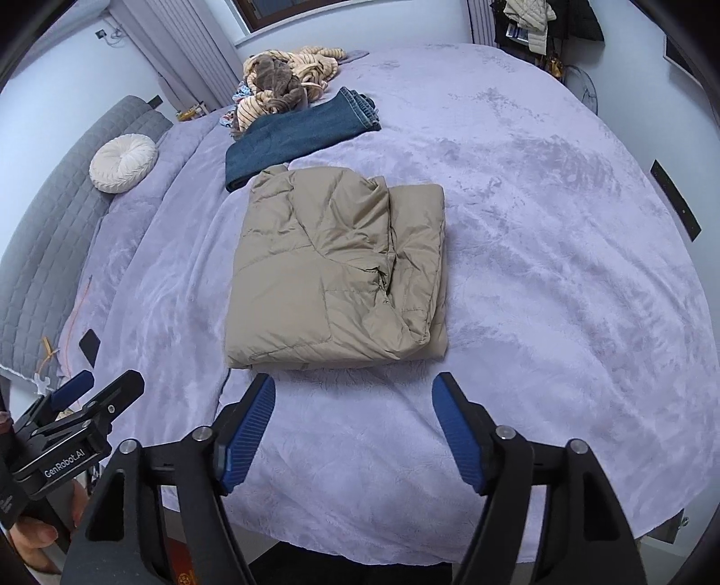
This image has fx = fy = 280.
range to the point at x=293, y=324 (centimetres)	27.8
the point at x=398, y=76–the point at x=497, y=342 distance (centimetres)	96.8
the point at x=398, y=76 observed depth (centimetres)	72.7
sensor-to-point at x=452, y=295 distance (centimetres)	35.6
